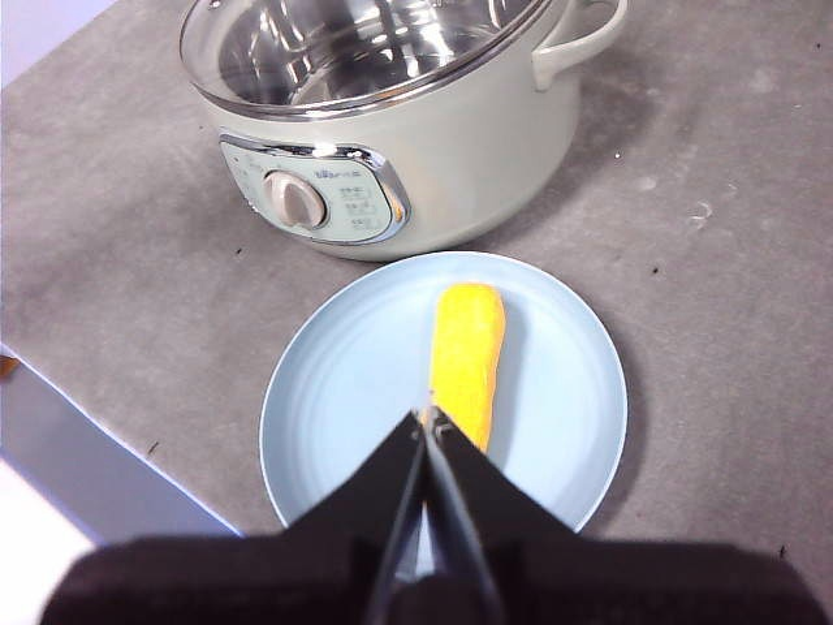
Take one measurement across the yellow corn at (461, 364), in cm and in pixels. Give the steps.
Real size: about 3.7 cm
Edge pixels: (431, 361), (497, 369)
Size in the image = sqrt((497 - 431)^2 + (369 - 361)^2) = 66 px
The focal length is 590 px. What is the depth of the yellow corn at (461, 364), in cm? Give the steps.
Distance from the camera = focal length * real size / size in the image = 590 * 3.7 / 66 = 33.1 cm
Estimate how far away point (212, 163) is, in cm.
52.8
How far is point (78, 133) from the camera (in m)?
0.611
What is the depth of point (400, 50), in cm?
46.7
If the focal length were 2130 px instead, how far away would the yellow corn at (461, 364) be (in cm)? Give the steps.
Distance from the camera = focal length * real size / size in the image = 2130 * 3.7 / 66 = 119.4 cm
